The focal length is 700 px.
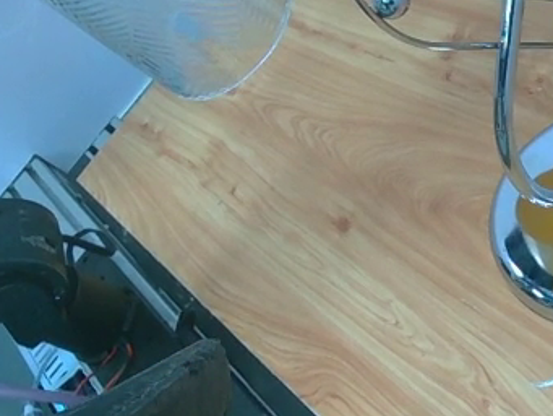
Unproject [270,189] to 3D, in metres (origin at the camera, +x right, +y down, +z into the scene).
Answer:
(-0.003, -0.015, 0.597)

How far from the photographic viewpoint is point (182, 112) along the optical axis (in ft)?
2.398

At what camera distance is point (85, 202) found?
0.758 metres

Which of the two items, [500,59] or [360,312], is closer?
[500,59]

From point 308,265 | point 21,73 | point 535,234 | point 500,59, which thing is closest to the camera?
point 500,59

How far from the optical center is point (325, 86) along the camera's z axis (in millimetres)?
618

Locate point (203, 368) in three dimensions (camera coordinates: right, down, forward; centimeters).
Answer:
(-1.3, 3.0, 13.5)

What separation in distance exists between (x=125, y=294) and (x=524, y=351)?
1.137ft

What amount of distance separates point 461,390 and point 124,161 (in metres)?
0.462

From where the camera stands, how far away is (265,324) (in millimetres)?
528

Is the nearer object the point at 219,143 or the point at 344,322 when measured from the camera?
the point at 344,322

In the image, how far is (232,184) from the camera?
62.9 cm

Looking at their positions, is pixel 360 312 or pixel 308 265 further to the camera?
pixel 308 265

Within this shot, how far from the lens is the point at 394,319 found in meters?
0.458

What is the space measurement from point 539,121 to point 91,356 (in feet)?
1.290

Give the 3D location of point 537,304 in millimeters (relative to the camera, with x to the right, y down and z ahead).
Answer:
(151, 55, 383)

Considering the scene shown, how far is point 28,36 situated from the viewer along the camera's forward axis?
0.809 m

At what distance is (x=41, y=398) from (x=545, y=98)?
47.9cm

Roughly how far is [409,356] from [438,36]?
272 millimetres

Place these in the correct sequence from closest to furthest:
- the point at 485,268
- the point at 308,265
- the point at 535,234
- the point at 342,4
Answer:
the point at 535,234 → the point at 485,268 → the point at 308,265 → the point at 342,4

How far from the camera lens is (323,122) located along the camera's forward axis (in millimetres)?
598

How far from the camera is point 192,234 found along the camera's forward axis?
2.064 feet

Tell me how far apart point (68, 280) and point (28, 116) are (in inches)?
14.07
